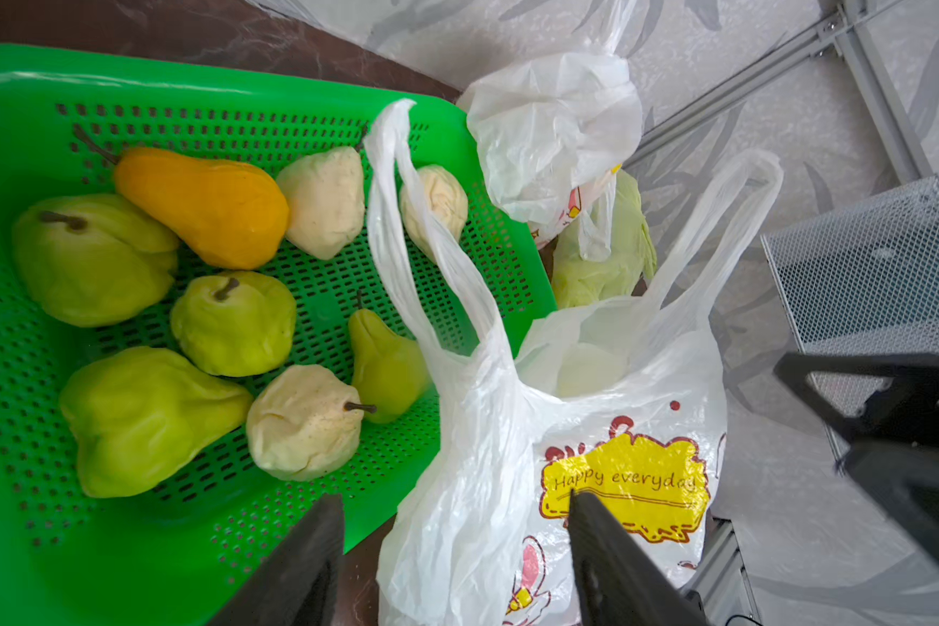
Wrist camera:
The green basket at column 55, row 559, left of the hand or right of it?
Left
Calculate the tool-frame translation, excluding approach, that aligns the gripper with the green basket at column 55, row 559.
Left: 16.0 cm, down: 6.1 cm
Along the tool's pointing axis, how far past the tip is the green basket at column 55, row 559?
2.4 cm
